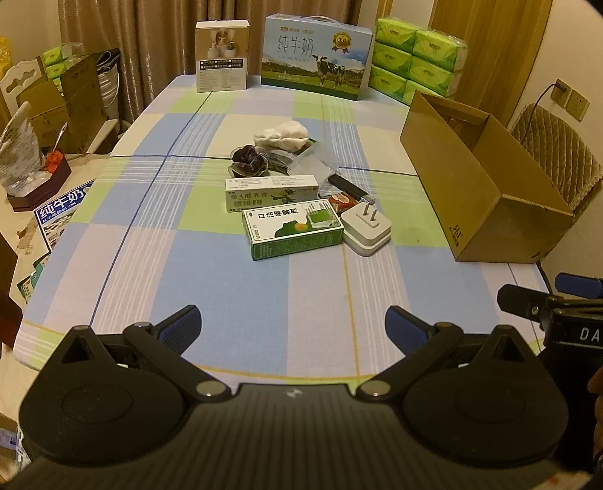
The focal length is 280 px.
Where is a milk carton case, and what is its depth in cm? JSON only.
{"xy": [317, 57], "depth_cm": 62.5}
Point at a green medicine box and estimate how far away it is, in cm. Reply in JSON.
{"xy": [292, 234], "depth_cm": 33.3}
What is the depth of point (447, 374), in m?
0.059
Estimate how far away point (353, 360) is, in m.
0.270
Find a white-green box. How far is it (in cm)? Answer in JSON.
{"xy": [271, 194], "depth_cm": 38.1}
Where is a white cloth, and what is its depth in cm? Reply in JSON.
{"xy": [281, 136], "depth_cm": 45.1}
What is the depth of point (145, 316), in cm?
27.3
